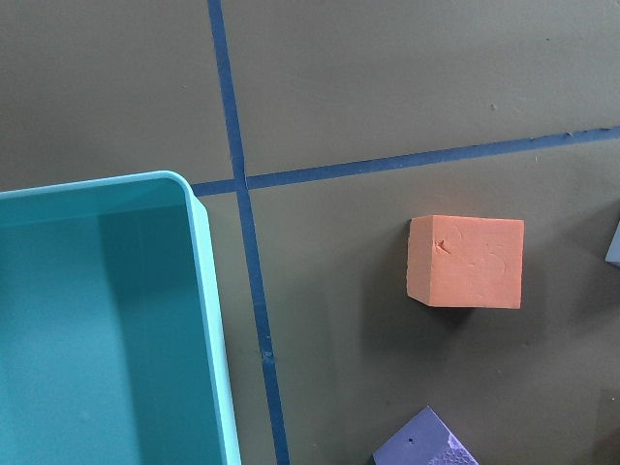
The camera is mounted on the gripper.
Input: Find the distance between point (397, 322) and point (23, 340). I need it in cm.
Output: 28.4
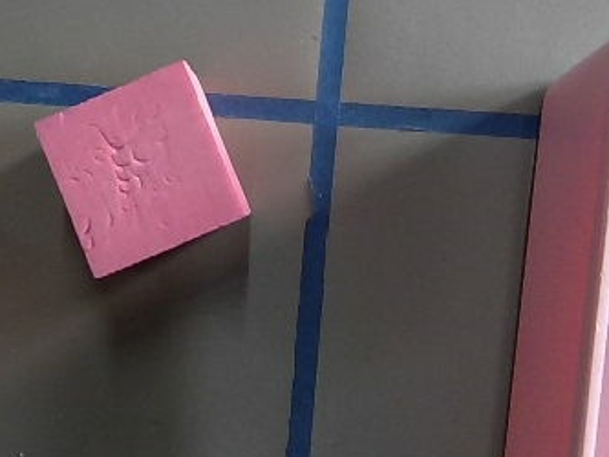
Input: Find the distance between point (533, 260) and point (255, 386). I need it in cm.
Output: 12.5
